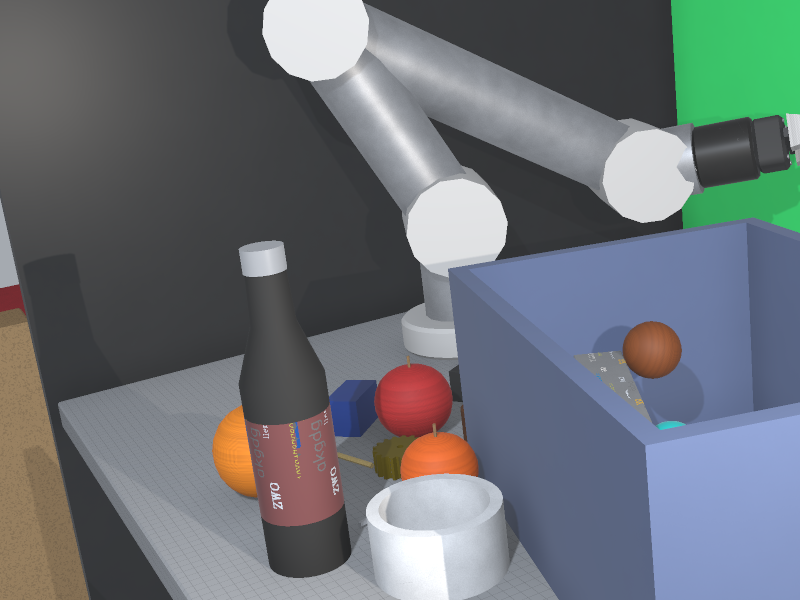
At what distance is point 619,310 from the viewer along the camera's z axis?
88.5 cm

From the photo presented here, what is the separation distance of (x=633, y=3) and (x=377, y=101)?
19.54 inches

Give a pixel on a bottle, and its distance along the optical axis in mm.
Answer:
[289,426], 734 mm

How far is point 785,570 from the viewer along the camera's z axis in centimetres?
53.2

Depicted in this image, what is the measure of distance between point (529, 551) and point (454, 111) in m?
0.560

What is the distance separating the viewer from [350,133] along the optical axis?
3.770 ft

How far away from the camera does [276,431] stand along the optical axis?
0.735 meters

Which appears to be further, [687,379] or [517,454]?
[687,379]

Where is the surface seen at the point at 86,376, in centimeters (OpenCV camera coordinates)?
(-34.4, 8.4, 120.5)

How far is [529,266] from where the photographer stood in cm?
86.0

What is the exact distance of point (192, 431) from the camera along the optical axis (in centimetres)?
106.3

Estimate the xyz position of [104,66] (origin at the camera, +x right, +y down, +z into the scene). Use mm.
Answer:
(-310, -245, 1153)

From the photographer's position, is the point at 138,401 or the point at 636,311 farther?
the point at 138,401

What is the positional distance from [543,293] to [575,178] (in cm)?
41.4

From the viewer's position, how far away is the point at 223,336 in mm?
1269

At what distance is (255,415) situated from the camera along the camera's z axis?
73.8 centimetres

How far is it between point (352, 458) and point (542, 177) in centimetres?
61.1
